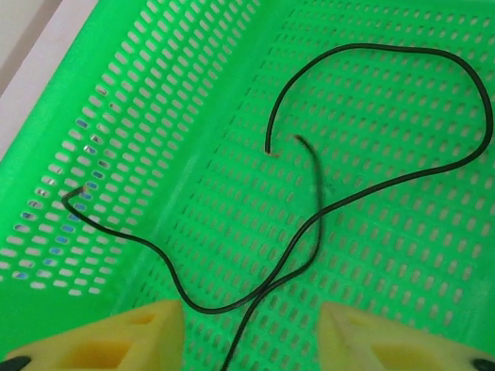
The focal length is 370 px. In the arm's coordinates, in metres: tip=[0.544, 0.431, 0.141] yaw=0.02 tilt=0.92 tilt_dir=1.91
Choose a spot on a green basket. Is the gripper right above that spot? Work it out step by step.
Green basket: pixel (149, 116)
Going straight down, the gripper lands at: (333, 328)
Gap right in the picture ~ -0.097 m
Gap up in the picture ~ 0.124 m
Picture right, in the arm's axes = (cos(yaw), sin(yaw)) = (cos(0.02), sin(0.02)) = (1.000, 0.020)
Picture up, in the arm's axes = (-sin(yaw), cos(yaw)) = (-0.020, 1.000)
Move = gap right * picture right + gap up * picture up = -0.097 * (1.000, 0.020) + 0.124 * (-0.020, 1.000) = (-0.099, 0.122) m
Target = tip + move = (0.544, 0.431) + (-0.099, 0.122) = (0.445, 0.553) m
Distance to move = sqrt((-0.099)**2 + 0.122**2) = 0.157 m
Lined up (within 0.02 m)? 0.157 >= 0.02, so no
